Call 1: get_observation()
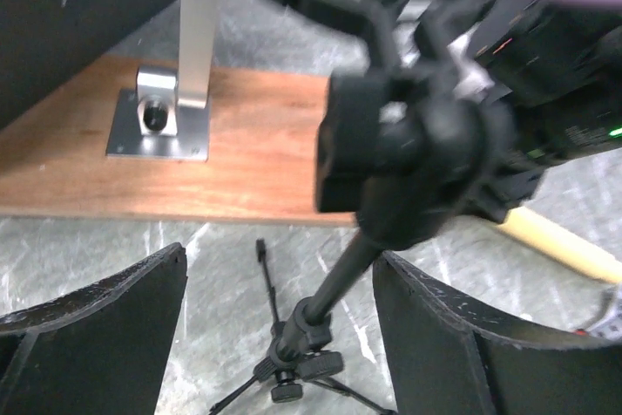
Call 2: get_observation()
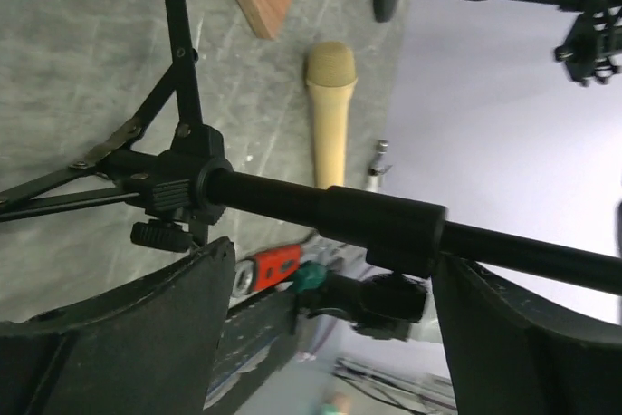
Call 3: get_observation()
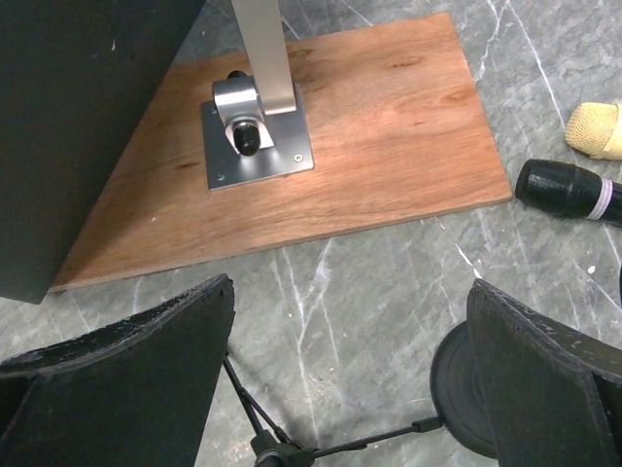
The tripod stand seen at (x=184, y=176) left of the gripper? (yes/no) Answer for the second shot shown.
Yes.
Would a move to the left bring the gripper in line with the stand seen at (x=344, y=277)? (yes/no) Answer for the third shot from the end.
No.
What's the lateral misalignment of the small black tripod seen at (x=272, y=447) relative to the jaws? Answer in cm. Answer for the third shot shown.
left 5.4
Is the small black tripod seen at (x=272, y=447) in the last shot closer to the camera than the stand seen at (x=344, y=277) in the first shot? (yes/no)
No.
